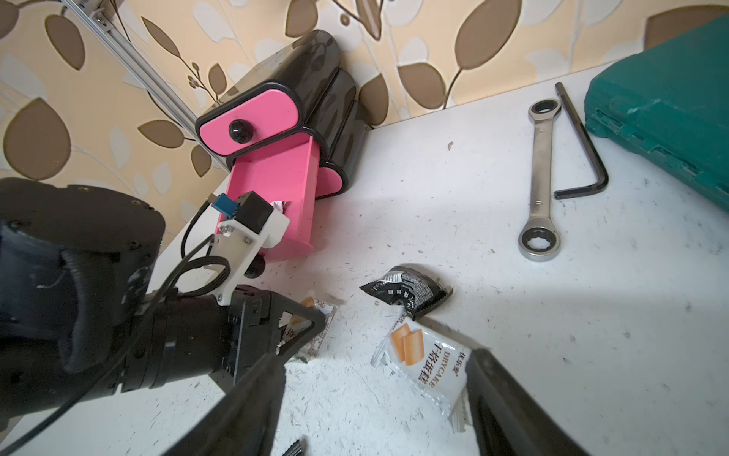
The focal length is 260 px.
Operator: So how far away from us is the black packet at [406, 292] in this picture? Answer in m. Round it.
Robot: Roughly 0.25 meters.
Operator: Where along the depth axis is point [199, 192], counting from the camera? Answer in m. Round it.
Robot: It's 0.77 meters away.
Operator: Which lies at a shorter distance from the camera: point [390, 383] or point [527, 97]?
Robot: Point [390, 383], it seems.
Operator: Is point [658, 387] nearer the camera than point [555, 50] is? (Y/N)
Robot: Y
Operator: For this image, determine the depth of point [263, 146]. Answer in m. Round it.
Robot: Around 0.38 meters.
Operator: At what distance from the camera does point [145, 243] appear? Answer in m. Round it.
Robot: 0.14 meters.
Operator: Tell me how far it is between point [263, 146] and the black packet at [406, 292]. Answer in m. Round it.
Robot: Looks like 0.29 meters.
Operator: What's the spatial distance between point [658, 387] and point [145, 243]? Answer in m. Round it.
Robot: Estimated: 0.32 meters.
